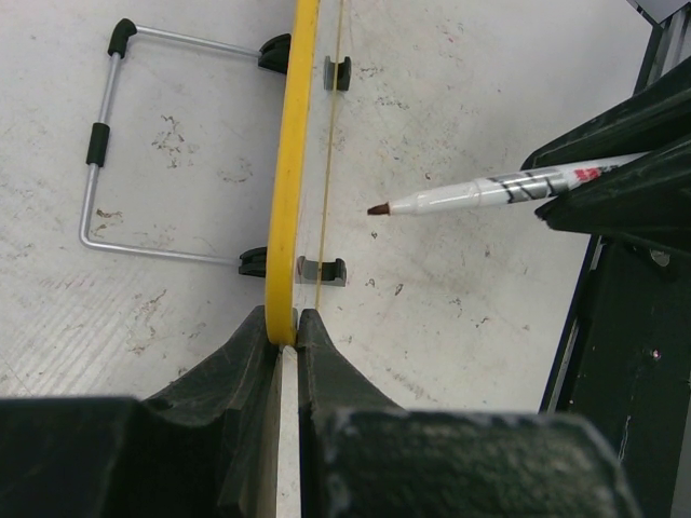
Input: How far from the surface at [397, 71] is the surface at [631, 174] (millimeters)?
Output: ~291 millimeters
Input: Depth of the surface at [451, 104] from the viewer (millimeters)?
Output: ~427 millimeters
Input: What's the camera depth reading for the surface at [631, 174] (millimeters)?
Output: ~152 millimeters
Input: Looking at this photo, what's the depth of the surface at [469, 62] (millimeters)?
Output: ~450 millimeters
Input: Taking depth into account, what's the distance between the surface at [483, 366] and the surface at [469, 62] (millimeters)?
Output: ~279 millimeters
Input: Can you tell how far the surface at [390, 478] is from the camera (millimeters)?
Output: ~31 millimeters
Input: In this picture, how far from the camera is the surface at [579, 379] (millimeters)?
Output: ~413 millimeters
